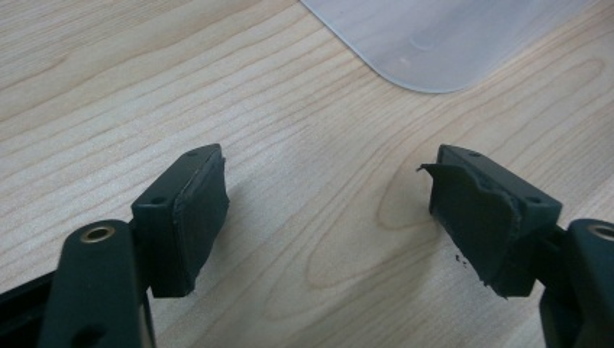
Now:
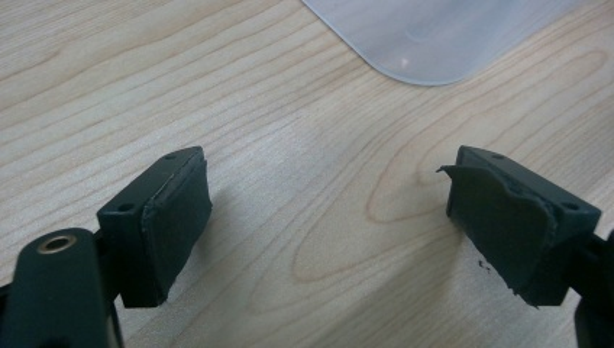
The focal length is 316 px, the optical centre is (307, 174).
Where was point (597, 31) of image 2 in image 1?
[594, 39]
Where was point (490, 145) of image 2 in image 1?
[494, 152]
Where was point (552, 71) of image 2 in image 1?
[552, 79]
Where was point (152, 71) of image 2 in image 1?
[160, 78]
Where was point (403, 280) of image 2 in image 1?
[413, 285]
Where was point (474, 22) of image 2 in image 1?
[476, 30]
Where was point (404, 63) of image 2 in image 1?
[410, 70]
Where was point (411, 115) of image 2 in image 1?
[418, 122]
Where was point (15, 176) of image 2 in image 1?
[25, 184]
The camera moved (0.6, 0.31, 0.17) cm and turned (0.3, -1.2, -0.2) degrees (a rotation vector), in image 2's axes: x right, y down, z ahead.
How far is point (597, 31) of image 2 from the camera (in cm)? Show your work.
In image 1: (594, 39)
Lens distortion: small
Without the rotation = (594, 39) rotated by (-0.3, 1.2, 0.2) degrees = (606, 39)
Parallax in x = 606 - 597 = 9 px, too small to triangulate
Depth by eye ~ 13.7 cm
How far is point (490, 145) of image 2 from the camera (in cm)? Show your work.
In image 1: (494, 152)
Lens distortion: small
Without the rotation = (494, 152) rotated by (-0.3, 1.2, 0.2) degrees = (503, 154)
Parallax in x = 503 - 490 = 13 px
Pixels from centre = 503 - 307 = 196 px
Depth = (focal length * move right - pixels from centre * move ahead) / parallax = (316 * 0.6 - 196 * 0.17) / 13 = (189.6 - 33.32) / 13 = 156.28 / 13 = 12.0 cm
